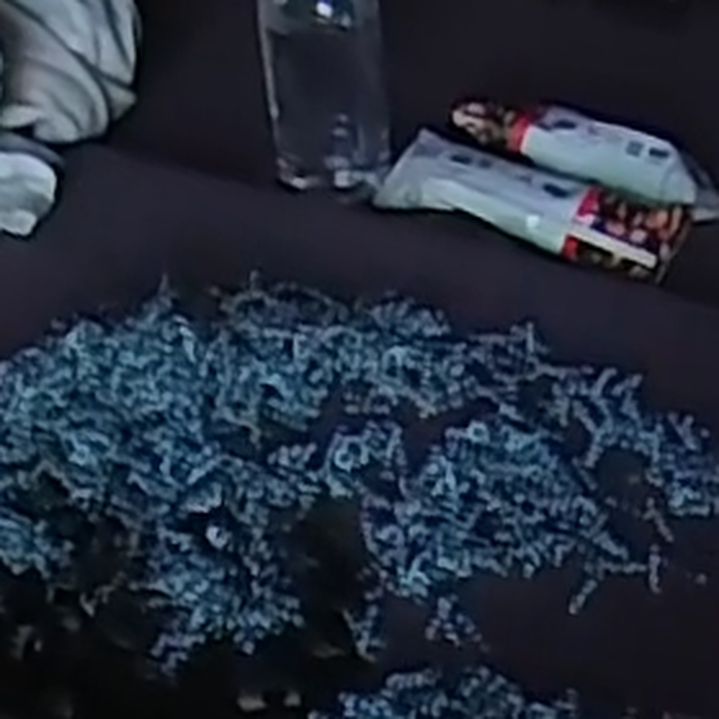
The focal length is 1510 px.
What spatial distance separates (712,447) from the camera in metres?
0.60

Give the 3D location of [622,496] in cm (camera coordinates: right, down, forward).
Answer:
(10.2, 5.3, 58.4)

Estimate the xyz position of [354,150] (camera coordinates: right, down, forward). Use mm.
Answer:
(-3, -111, 816)

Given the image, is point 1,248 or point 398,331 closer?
point 398,331

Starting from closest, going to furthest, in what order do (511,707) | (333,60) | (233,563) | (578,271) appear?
1. (511,707)
2. (233,563)
3. (578,271)
4. (333,60)

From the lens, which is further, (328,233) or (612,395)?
(328,233)

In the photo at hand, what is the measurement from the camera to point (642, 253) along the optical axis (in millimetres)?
709

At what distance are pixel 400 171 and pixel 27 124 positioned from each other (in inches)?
7.57

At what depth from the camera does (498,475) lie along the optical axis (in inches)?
23.23

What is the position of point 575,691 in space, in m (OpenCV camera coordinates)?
(0.074, 0.114, 0.509)

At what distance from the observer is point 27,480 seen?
588mm

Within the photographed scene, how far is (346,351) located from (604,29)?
1.261ft

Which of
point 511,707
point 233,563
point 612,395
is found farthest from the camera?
point 612,395

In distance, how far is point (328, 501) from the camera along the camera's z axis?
0.59 m

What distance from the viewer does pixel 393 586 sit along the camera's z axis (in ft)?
1.81

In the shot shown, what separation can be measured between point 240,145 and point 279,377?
0.20m

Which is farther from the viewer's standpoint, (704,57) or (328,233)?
(704,57)

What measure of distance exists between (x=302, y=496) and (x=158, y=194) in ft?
0.77

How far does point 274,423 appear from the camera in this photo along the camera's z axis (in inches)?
24.52

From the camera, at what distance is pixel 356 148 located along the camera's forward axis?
0.81 m

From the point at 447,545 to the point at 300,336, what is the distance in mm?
137

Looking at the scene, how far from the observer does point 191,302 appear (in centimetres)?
66.8

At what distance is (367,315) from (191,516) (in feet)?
0.47
